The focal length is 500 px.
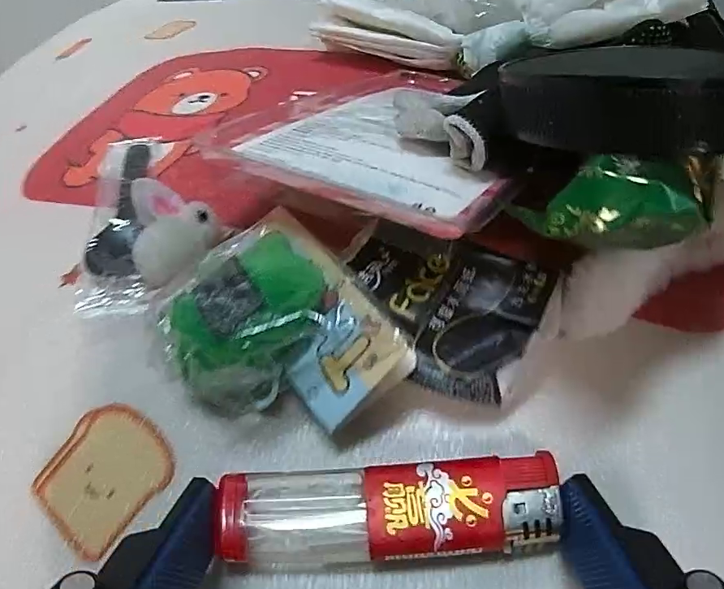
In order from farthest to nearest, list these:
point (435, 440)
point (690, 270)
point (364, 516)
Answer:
point (690, 270), point (435, 440), point (364, 516)

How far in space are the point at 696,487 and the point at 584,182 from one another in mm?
89

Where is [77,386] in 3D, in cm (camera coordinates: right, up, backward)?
(-9.7, -2.8, -14.7)

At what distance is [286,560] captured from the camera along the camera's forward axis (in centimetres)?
10.5

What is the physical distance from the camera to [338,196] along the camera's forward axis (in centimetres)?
14.4

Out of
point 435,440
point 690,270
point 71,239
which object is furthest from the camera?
point 71,239

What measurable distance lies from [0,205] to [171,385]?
193 millimetres

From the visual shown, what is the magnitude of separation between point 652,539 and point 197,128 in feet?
0.86

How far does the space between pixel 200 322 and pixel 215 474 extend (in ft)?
0.14

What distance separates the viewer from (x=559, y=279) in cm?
13.7

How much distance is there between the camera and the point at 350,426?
13.2cm

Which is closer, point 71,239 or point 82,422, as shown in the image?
point 82,422

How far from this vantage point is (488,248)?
0.15 metres

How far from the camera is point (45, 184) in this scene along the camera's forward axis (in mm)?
236

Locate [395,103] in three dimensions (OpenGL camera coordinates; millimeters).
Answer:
(14, 85, -211)

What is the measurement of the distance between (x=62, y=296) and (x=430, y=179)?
0.484ft

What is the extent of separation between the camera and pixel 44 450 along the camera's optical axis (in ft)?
0.43

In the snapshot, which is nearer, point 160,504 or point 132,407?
point 160,504

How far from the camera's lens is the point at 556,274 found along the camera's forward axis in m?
0.14

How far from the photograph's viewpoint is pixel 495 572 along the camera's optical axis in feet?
0.34

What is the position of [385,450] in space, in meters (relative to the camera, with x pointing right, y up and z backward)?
(0.006, -0.041, -0.127)

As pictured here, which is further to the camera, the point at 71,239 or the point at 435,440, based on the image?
the point at 71,239

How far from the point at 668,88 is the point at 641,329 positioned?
8.3 cm
